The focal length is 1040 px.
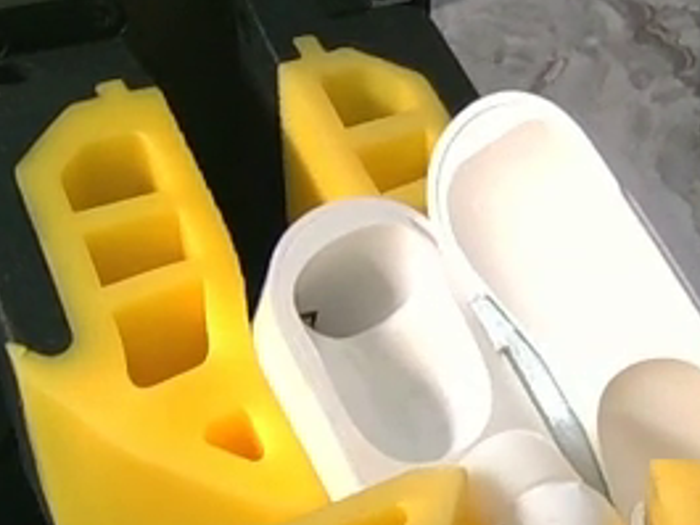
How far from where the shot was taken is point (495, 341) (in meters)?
0.10

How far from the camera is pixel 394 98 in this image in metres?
0.14

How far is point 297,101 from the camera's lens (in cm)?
14.1

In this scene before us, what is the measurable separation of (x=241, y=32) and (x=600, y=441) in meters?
0.09

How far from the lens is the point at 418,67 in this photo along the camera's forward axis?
14.6cm

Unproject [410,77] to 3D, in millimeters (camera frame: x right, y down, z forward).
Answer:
(8, -26, 144)

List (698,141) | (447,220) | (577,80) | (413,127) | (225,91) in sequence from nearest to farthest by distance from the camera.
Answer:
(447,220) → (413,127) → (225,91) → (698,141) → (577,80)

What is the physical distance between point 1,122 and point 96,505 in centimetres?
4.8

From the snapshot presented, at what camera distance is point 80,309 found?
12.0cm

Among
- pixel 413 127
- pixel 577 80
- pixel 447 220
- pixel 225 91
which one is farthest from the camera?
pixel 577 80

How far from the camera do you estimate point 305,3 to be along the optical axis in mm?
151

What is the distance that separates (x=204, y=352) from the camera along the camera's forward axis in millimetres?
124

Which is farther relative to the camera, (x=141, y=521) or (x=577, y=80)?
(x=577, y=80)

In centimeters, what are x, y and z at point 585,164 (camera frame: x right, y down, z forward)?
(2.4, -1.0, 10.2)

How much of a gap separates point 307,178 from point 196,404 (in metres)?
0.04

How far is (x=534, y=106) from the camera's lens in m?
0.10

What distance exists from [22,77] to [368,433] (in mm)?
74

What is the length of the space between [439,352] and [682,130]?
1.632 ft

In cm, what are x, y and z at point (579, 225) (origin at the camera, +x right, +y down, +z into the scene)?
(2.3, -0.4, 10.4)

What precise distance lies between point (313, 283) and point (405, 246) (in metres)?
0.01

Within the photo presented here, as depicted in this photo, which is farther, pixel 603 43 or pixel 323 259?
pixel 603 43

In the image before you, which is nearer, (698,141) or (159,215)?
(159,215)

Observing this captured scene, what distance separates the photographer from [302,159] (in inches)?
5.48
